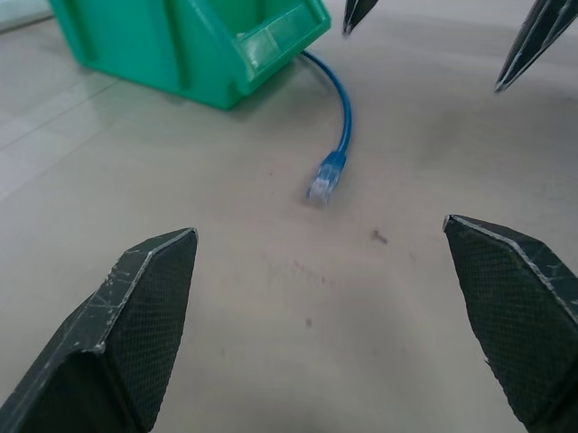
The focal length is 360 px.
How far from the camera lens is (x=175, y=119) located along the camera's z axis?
0.234m

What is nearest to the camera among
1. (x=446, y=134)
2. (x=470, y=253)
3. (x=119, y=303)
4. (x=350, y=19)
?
(x=119, y=303)

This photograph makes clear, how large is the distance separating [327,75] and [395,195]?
0.140 metres

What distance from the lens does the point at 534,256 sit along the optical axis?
0.226 feet

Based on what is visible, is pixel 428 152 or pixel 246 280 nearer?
pixel 246 280

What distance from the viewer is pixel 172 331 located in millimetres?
80

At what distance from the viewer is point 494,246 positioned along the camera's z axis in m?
0.076

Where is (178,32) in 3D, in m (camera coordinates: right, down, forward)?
(-0.066, -0.112, 0.212)

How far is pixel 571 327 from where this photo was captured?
0.057m

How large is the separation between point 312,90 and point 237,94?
0.057 meters

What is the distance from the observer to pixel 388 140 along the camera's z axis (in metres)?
0.207

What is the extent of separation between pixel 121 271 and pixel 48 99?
0.865 feet

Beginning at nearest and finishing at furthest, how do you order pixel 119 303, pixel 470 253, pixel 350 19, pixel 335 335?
1. pixel 119 303
2. pixel 470 253
3. pixel 335 335
4. pixel 350 19

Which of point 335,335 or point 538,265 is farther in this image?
point 335,335

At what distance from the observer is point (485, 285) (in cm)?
8.0

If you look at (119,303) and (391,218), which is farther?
(391,218)

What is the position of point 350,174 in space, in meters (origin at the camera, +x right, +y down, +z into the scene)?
(0.032, -0.023, 0.187)

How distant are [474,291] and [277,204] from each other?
105 millimetres

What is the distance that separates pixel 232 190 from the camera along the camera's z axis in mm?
182

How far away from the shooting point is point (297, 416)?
100 mm

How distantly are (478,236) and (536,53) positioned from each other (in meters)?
0.094

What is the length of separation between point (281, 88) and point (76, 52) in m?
0.171

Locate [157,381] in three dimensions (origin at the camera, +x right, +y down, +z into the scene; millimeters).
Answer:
(-27, 33, 72)
